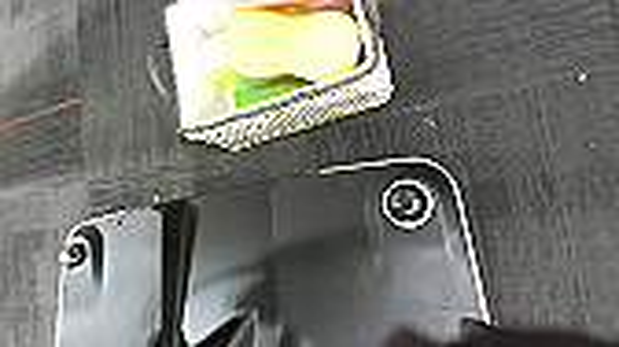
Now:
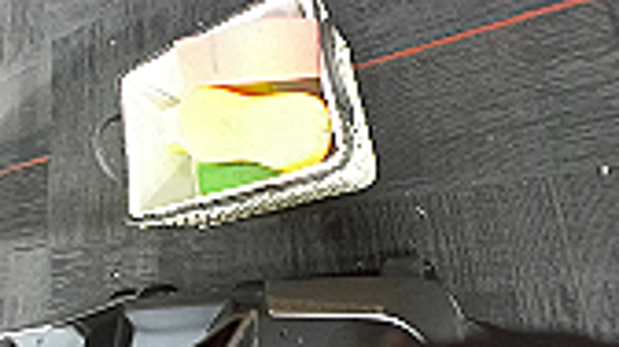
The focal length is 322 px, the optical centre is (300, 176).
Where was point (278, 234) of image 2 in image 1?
[304, 151]
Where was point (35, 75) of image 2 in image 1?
[60, 23]
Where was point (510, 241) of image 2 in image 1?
[503, 141]
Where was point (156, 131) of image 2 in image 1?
[196, 59]
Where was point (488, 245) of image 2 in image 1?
[485, 145]
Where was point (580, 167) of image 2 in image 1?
[562, 76]
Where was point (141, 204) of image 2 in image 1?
[190, 120]
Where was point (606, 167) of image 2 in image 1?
[584, 75]
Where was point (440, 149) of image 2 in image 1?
[447, 69]
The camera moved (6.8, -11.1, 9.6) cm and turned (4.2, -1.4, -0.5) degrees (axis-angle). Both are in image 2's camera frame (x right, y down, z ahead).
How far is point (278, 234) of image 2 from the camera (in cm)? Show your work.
In image 1: (304, 151)
Lens distortion: small
Corrected for the turn = (304, 151) rotated by (-4.2, 1.4, 0.5) degrees = (312, 175)
Disparity in y = 175 − 234 = -59 px
Pixels from centre = 175 − 176 = -1 px
Depth = (focal length × move down − pixels from centre × move ahead) ÷ disparity = (322 × (-11.1) − (-1) × 9.6) ÷ (-59) = (-3574.2 − (-9.6)) ÷ (-59) = -3564.6 ÷ (-59) = 60.4 cm
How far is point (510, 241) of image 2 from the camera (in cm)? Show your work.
In image 1: (503, 141)
Lens distortion: small
Corrected for the turn = (503, 141) rotated by (-4.2, 1.4, 0.5) degrees = (513, 166)
Disparity in y = 166 − 241 = -75 px
Pixels from centre = 166 − 176 = -10 px
Depth = (focal length × move down − pixels from centre × move ahead) ÷ disparity = (322 × (-11.1) − (-10) × 9.6) ÷ (-75) = (-3574.2 − (-96)) ÷ (-75) = -3478.2 ÷ (-75) = 46.4 cm
